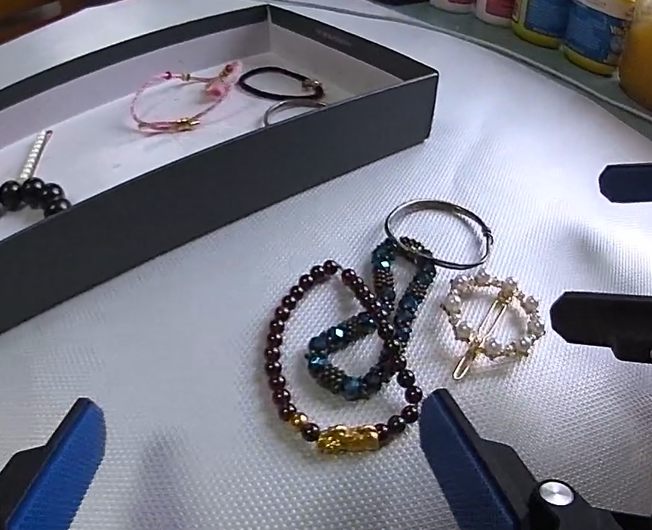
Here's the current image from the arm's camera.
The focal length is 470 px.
the pearl hair clip at pixel (493, 325) camera range ... 16.3 cm.
shallower of the spot at (45, 10) and the spot at (385, 260) ... The spot at (385, 260).
the spot at (454, 103) depth from viewpoint ... 28.8 cm.
line length the dark grey box at pixel (143, 211) to the pearl hair clip at pixel (493, 325) ... 13.7 cm.
the spot at (454, 103) to the spot at (385, 260) dist ... 16.4 cm.
closer: the dark grey box at pixel (143, 211) or the spot at (169, 17) ... The dark grey box at pixel (143, 211).
the spot at (127, 426)/the spot at (426, 145) farther from lens ... The spot at (426, 145).
the spot at (139, 456) depth value ... 12.6 cm.
